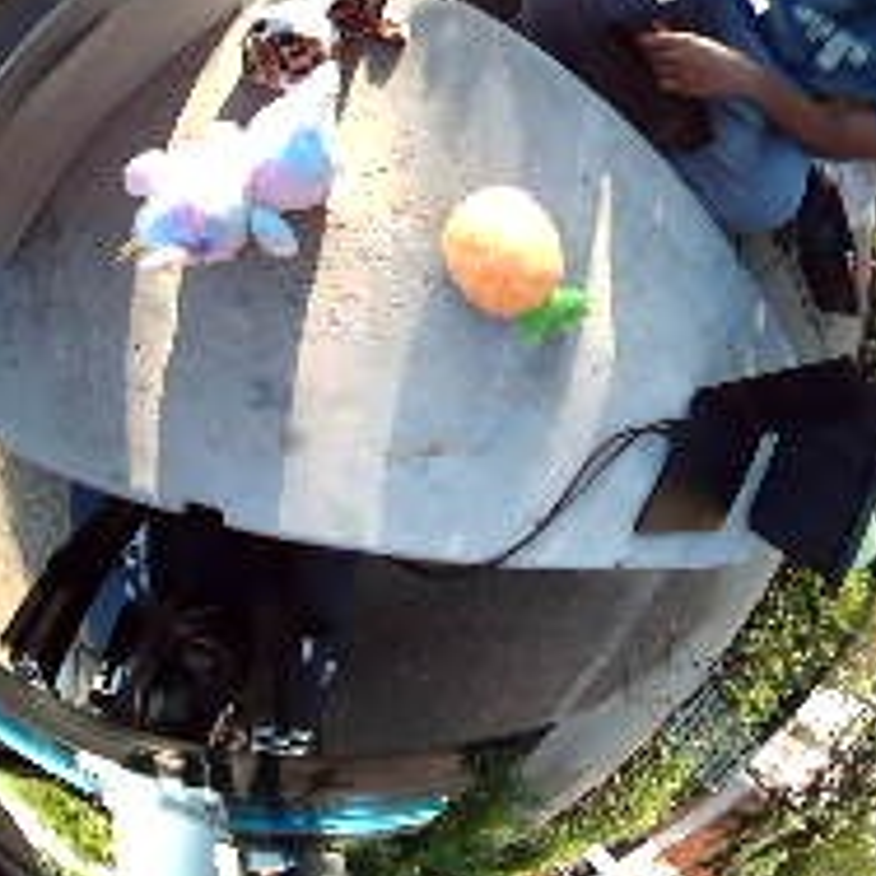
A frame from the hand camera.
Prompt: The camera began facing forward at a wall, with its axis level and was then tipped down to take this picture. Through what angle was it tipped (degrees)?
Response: 63°

